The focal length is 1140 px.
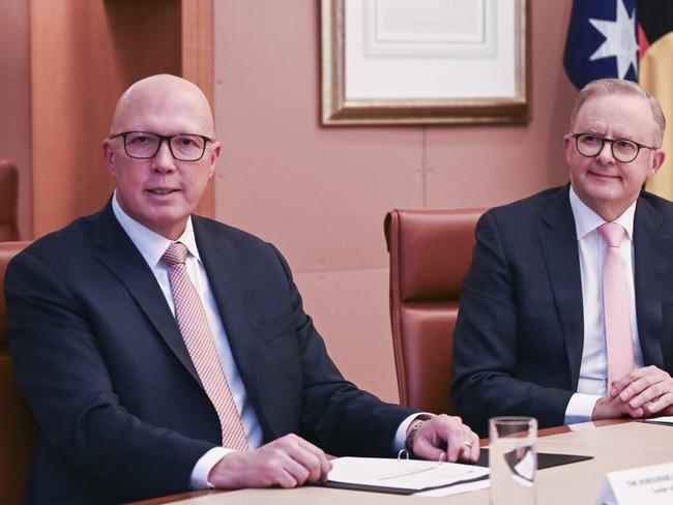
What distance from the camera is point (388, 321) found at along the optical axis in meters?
4.52

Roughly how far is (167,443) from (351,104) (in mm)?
2508

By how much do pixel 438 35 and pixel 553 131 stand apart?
2.24 ft

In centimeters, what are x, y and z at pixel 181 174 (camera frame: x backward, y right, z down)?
(-250, -34, -17)

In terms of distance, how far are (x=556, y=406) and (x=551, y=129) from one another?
92.3 inches

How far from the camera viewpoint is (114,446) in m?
2.06

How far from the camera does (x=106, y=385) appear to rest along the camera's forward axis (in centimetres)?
218

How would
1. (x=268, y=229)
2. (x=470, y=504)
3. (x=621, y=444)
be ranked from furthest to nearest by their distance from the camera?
(x=268, y=229)
(x=621, y=444)
(x=470, y=504)

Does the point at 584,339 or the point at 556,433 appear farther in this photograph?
the point at 584,339

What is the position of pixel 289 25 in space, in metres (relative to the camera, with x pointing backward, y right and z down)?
(-4.26, -0.18, -0.85)

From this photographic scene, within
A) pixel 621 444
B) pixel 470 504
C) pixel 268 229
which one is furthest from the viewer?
pixel 268 229

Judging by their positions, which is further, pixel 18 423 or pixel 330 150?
pixel 330 150

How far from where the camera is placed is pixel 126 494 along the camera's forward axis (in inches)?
85.5

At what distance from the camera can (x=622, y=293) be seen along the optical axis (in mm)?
2895

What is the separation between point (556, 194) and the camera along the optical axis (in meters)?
3.05

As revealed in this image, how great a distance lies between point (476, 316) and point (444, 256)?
0.89ft

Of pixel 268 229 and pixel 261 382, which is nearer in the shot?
pixel 261 382

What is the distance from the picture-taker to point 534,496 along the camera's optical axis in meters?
1.47

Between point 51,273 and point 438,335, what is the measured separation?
1148 millimetres

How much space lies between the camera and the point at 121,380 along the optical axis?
2.27 meters

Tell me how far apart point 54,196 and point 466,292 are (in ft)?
7.91

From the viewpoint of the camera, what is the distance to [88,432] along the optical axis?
2.10 meters

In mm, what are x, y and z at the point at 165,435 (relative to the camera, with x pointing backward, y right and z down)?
(-2049, -307, 328)
